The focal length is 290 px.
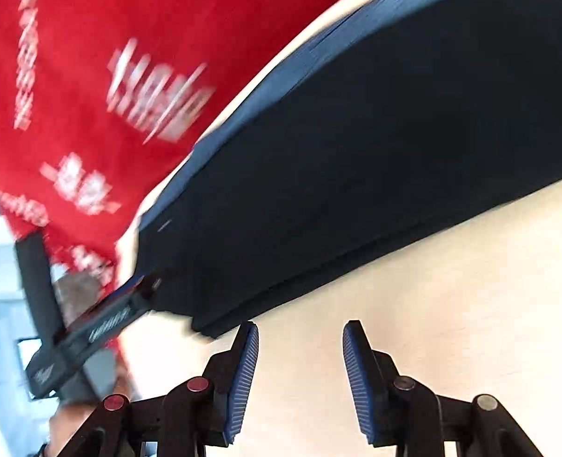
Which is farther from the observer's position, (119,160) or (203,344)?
(119,160)

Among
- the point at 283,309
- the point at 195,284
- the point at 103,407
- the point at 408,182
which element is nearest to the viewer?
the point at 103,407

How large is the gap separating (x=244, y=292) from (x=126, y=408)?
0.671 feet

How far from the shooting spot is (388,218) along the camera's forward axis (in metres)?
0.176

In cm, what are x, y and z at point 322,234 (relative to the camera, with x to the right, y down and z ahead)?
(3.0, 0.4, 21.2)

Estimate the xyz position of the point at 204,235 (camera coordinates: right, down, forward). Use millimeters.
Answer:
(-90, 7, 330)

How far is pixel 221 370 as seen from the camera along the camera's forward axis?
8.4 cm

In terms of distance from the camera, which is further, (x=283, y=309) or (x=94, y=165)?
(x=94, y=165)

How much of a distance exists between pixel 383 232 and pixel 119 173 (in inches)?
21.81

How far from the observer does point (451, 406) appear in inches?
2.37

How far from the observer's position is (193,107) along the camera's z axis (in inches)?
15.15

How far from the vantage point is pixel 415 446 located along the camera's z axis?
0.044 meters

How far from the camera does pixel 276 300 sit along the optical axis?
23.9 centimetres

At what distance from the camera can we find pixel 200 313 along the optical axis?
1.046 feet

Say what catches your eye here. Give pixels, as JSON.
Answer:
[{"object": "pants", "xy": [399, 149]}]

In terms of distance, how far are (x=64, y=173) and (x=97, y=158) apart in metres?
0.144

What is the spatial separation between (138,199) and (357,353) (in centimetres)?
65.3

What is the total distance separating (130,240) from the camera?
589 millimetres
